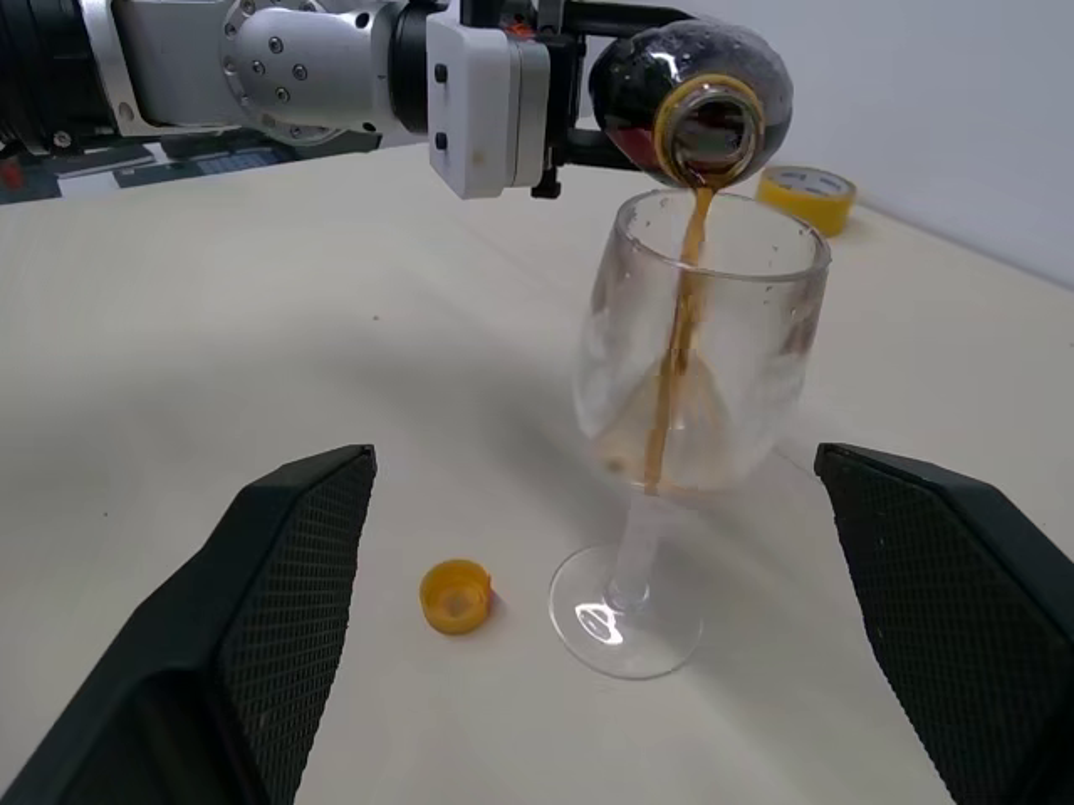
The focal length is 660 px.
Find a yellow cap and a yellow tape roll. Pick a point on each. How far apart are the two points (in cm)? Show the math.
Yellow cap: pixel (457, 587), depth ≈ 29.5 cm
Yellow tape roll: pixel (818, 197), depth ≈ 58.4 cm
Gap in the image plane ≈ 39.3 cm
Depth gap = 58.4 - 29.5 = 28.9 cm
Straight-line distance = sqrt(gap in the image plane^2 + depth gap^2) = sqrt(39.3^2 + 28.9^2) = 48.8 cm
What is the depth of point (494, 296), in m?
0.518
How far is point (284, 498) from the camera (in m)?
0.074
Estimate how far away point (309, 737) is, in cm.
7.5
